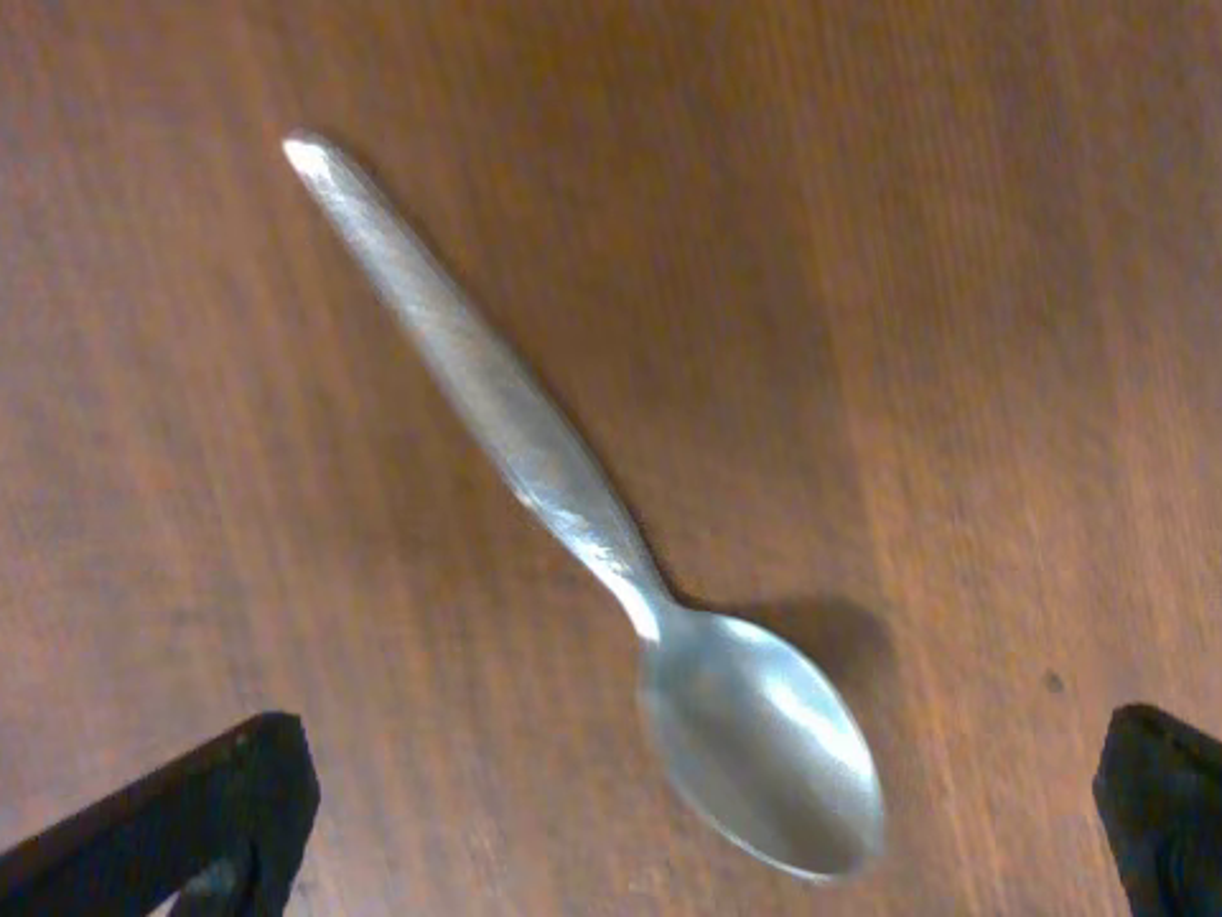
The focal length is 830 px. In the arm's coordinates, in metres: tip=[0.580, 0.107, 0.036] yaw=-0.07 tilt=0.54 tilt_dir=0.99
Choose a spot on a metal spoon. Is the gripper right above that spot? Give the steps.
Metal spoon: pixel (757, 739)
Where the gripper would land: (637, 672)
Error right in the image ≈ 0.021 m
Error up in the image ≈ -0.013 m
Image right, in the arm's axes = (cos(yaw), sin(yaw)) = (cos(-0.07), sin(-0.07)) = (0.998, -0.070)
Image up, in the arm's axes = (-sin(yaw), cos(yaw)) = (0.070, 0.998)
Move = error right * image right + error up * image up = 0.021 * (0.998, -0.070) + (-0.013) * (0.070, 0.998) = (0.020, -0.014) m
New position = tip + move = (0.580, 0.107) + (0.020, -0.014) = (0.600, 0.093) m
Length of the move = sqrt(0.020^2 + (-0.014)^2) = 0.024 m
Lined up (within 0.02 m)? 0.024 >= 0.02, so no
